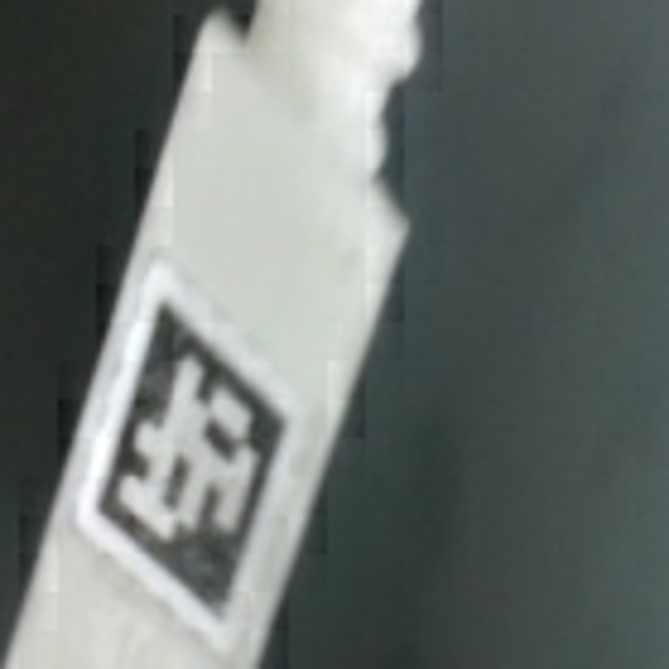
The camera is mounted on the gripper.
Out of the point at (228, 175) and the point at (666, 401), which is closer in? point at (228, 175)
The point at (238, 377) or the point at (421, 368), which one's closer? point at (238, 377)
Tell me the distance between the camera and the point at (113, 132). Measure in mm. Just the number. 120
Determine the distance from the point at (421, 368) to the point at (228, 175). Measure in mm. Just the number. 45
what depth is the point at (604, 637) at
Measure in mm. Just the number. 139
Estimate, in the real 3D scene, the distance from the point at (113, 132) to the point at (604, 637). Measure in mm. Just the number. 98
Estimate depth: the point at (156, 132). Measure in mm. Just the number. 120
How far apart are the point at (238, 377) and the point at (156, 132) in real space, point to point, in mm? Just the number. 33
